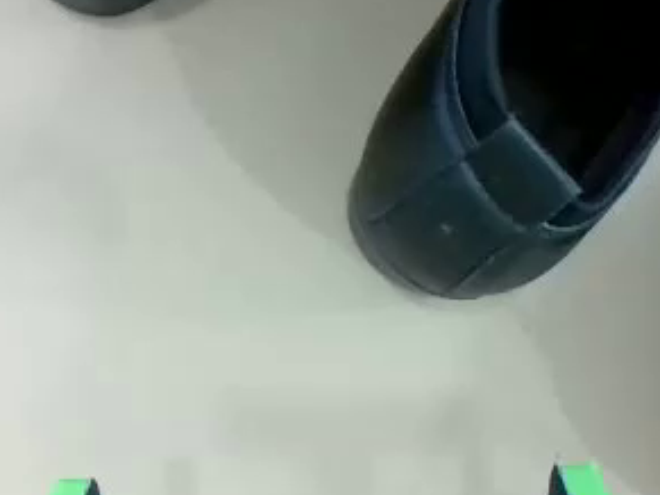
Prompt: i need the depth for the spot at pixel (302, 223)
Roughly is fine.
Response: 27 centimeters.

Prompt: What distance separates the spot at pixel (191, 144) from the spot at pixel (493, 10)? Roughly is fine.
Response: 11 centimeters.

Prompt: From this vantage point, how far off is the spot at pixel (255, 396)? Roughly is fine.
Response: 26 centimeters.

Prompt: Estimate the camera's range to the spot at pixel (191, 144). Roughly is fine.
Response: 27 centimeters.

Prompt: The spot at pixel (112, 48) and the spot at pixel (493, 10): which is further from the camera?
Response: The spot at pixel (112, 48).

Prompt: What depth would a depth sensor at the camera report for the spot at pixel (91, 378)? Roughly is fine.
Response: 25 centimeters.

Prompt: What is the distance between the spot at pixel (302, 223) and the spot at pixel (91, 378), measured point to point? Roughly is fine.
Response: 8 centimeters.

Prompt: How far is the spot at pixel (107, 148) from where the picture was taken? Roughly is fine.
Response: 26 centimeters.

